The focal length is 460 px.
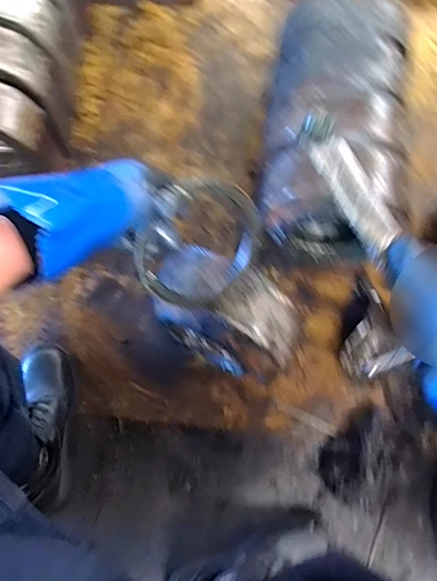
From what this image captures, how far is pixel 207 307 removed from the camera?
589mm

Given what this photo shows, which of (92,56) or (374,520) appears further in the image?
(92,56)

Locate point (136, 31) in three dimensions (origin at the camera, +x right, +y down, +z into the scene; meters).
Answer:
(-0.185, -0.577, 1.056)

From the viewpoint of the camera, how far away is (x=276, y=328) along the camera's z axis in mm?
621

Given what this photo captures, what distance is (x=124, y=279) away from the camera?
87.5 cm

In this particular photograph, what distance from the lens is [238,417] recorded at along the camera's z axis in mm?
796

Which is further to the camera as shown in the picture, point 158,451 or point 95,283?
point 95,283

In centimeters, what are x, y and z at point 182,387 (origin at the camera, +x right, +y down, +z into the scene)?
(-6.4, 17.5, 80.5)

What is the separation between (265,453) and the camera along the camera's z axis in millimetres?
778

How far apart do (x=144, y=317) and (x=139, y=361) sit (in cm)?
8.4

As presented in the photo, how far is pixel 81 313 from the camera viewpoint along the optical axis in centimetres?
83.3

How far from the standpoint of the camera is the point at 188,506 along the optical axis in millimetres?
747

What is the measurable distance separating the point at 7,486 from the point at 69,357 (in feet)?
1.271

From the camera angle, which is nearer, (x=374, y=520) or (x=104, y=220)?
(x=104, y=220)

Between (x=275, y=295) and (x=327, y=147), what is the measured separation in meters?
0.233

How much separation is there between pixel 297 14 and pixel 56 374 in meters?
0.721

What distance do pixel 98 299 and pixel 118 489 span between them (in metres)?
0.340

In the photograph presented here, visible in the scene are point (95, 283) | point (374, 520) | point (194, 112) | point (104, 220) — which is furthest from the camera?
point (194, 112)

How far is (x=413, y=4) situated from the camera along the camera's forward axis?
1048 mm

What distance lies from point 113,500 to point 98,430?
0.118 m

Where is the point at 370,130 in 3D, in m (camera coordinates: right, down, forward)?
(0.229, -0.240, 0.715)

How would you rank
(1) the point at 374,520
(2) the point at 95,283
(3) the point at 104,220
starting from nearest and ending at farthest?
1. (3) the point at 104,220
2. (1) the point at 374,520
3. (2) the point at 95,283

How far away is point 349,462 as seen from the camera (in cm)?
75.3
